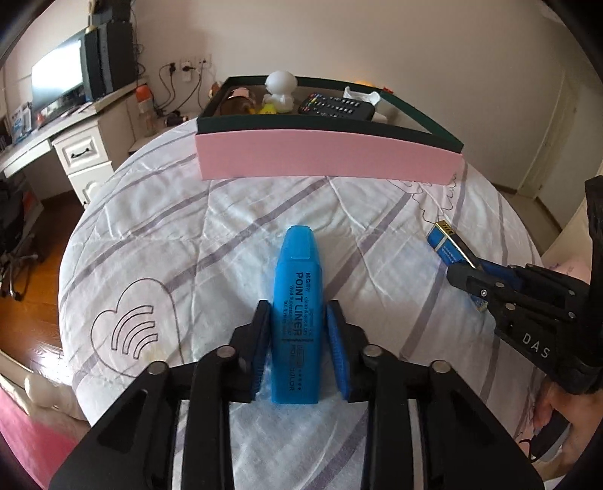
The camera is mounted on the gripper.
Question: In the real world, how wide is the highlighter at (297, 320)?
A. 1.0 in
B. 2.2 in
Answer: A.

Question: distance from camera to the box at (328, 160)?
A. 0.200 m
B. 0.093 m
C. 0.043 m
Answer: A.

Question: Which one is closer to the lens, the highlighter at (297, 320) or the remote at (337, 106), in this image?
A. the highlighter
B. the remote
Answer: A.

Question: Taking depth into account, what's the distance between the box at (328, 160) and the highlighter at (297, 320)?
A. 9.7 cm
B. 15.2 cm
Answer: B.

